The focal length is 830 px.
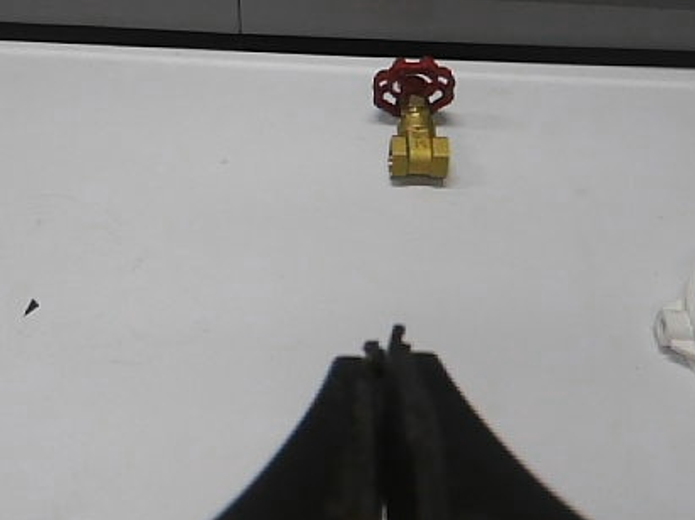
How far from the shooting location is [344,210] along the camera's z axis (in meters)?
0.473

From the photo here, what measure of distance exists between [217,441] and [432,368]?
0.881 feet

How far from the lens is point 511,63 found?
22.99 inches

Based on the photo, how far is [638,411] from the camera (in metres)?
0.390

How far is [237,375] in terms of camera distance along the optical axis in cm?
39.4

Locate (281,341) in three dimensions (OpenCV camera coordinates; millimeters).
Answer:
(-32, 40, 408)

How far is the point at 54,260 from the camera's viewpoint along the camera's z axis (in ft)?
1.436

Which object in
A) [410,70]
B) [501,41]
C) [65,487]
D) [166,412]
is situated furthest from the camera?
[501,41]

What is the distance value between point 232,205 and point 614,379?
8.88 inches

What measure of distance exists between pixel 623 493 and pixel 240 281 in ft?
0.687

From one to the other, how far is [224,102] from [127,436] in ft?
0.802

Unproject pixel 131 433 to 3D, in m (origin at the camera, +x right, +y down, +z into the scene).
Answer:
(-0.094, 0.075, 0.372)

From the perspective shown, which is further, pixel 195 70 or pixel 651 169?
pixel 195 70

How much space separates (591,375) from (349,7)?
300mm

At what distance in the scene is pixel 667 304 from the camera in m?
0.435

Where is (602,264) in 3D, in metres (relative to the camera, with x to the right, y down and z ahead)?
(0.141, 0.002, 0.454)

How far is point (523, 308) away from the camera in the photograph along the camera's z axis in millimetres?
430

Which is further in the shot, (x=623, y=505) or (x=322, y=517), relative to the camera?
(x=623, y=505)

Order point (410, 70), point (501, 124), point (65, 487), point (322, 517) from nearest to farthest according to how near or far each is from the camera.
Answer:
point (322, 517), point (65, 487), point (410, 70), point (501, 124)

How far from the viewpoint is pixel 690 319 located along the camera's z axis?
0.410m

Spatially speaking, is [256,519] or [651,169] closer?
[256,519]

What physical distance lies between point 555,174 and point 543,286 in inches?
3.70

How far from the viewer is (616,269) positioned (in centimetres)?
45.1
